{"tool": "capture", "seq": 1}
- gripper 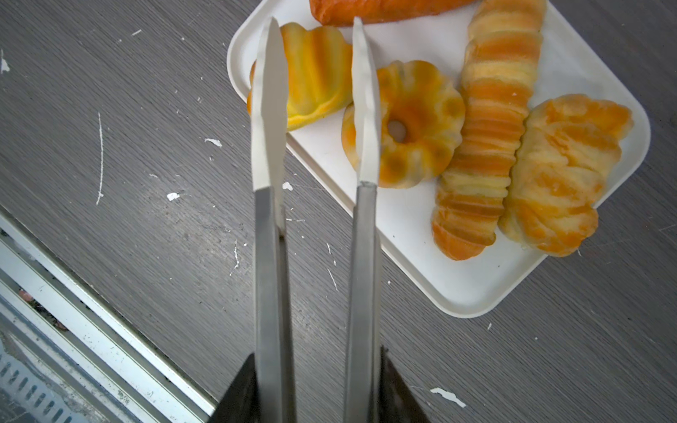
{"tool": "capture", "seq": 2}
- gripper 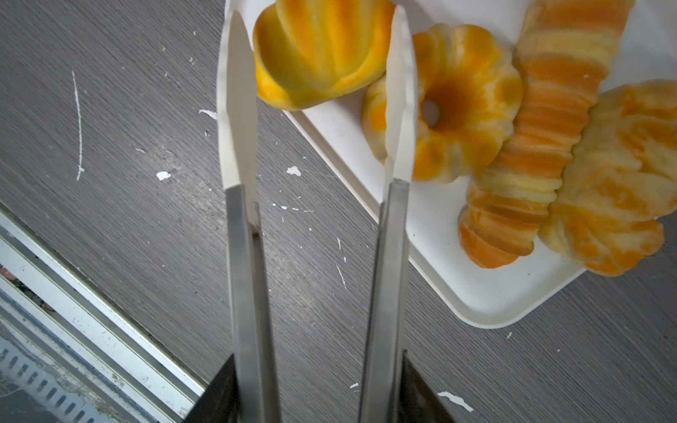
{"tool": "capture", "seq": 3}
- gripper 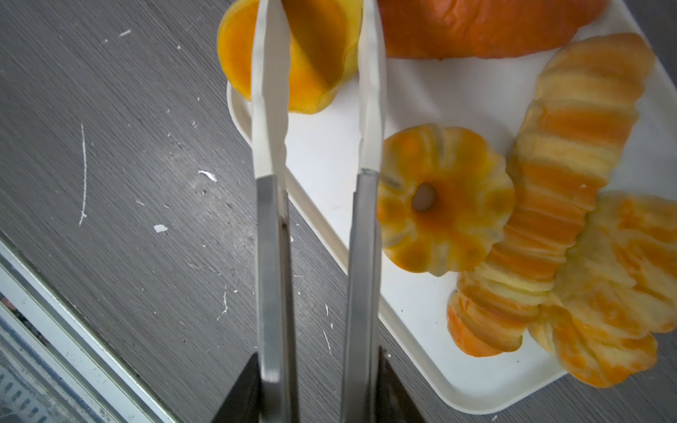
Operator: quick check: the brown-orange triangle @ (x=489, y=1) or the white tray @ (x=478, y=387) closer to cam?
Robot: the brown-orange triangle
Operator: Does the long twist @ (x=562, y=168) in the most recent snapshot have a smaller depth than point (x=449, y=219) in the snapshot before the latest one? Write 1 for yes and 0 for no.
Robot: 1
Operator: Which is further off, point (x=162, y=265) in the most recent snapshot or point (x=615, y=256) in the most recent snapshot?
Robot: point (x=162, y=265) in the most recent snapshot
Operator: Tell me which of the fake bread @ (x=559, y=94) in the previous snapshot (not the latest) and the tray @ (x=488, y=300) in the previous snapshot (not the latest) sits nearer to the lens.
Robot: the fake bread
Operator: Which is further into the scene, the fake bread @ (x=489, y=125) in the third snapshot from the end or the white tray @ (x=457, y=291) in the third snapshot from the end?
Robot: the white tray
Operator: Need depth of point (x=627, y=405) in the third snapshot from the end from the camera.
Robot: ~27.9 cm
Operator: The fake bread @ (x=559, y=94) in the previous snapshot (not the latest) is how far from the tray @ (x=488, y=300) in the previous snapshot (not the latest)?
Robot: ~14.6 cm
